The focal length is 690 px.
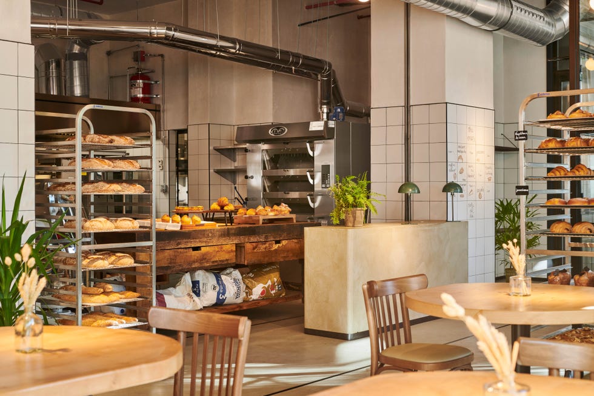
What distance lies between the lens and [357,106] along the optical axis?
33.5 feet

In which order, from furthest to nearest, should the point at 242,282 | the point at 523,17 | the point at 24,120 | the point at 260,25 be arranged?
the point at 260,25, the point at 523,17, the point at 242,282, the point at 24,120

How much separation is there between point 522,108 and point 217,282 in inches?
118

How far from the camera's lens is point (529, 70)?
32.4 ft

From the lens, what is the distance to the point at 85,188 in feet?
16.1

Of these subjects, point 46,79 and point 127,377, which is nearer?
point 127,377

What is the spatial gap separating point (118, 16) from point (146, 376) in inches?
432

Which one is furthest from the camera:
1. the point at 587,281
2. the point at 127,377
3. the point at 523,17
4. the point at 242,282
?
the point at 523,17

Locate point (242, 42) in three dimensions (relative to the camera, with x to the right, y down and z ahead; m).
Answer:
(-0.64, -1.83, 8.14)

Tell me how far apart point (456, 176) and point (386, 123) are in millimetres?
955

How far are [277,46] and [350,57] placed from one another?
1574 mm

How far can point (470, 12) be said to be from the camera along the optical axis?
6879mm

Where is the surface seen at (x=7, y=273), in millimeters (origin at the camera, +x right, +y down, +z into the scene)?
(-1449, 376, 3463)

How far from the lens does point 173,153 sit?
10.8m

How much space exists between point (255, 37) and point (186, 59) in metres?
1.55

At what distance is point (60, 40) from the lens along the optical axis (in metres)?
11.3

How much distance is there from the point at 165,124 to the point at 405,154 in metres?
4.82

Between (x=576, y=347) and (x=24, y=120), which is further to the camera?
(x=24, y=120)

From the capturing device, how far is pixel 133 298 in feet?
16.6

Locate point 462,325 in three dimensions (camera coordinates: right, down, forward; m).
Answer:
(1.58, 1.22, 6.61)

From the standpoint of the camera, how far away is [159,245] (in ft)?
18.2

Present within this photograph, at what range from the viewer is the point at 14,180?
4152 millimetres

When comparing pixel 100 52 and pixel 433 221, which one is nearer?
pixel 433 221
